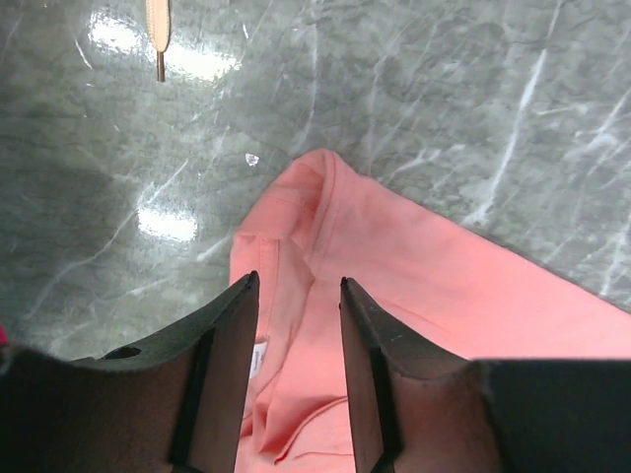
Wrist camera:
### Range to the surface at (105, 42)? Answer in centimetres. A rough figure will do.
18

### I want to know how far the surface at (250, 243) is from the surface at (108, 94). Answer in centimetres. A rough figure will do.
10

### Can you see whether the surface at (250, 243) or the surface at (618, 282) is farther from the camera?
surface at (618, 282)

### Estimate the distance from the camera to the surface at (276, 51). Answer in centimetres. A rough figure will do.
19

### From where this photo was taken, how far away is the surface at (108, 94)? Answer in centimetres. A rough figure will do.
19

### In this picture, how far from the camera is the surface at (271, 169)? Answer in centimetres. A rough figure will do.
21

